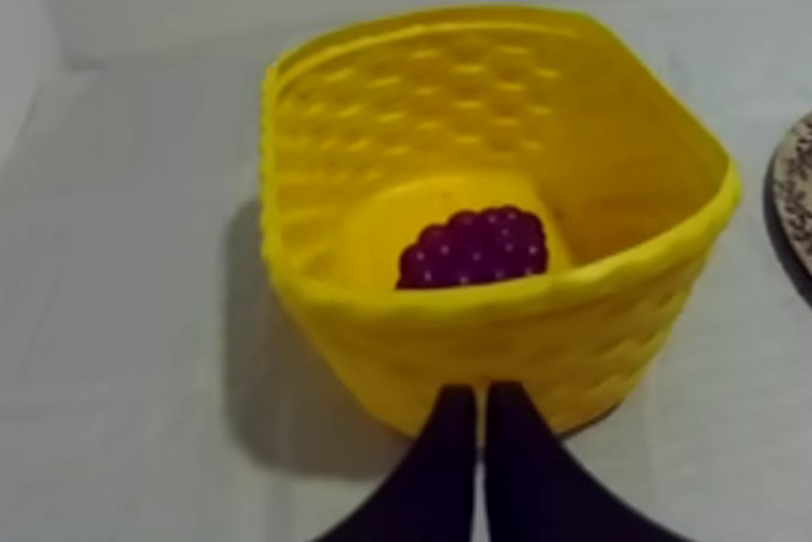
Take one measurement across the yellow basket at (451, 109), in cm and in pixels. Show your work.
Real span ≈ 17.7 cm
Edge pixels: (262, 225), (729, 214)
Span in pixels = √((729 - 262)² + (225 - 214)²) = 467 px
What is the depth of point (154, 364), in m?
0.368
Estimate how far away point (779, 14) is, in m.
0.645
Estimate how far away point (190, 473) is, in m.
0.316
